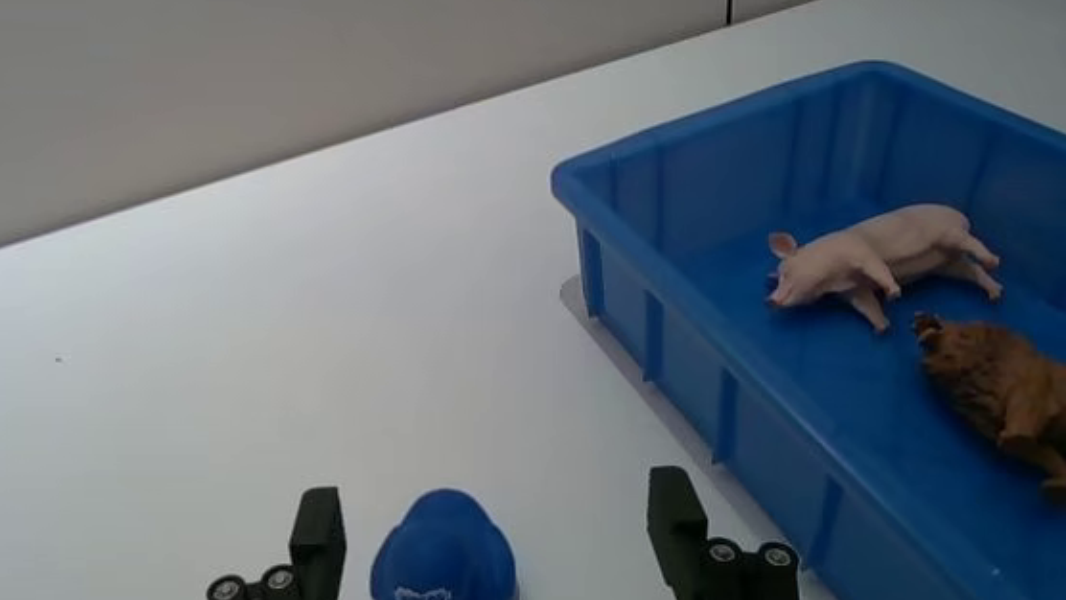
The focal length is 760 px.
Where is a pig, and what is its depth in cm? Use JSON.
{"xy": [917, 240], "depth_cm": 30.4}
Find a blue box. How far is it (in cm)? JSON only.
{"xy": [934, 535], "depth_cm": 16.4}
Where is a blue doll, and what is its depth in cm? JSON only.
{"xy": [443, 583], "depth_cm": 21.3}
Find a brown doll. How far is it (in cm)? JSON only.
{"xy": [997, 382], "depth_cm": 24.7}
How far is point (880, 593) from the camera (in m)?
0.20
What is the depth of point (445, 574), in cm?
21.4
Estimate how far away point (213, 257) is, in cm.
41.3
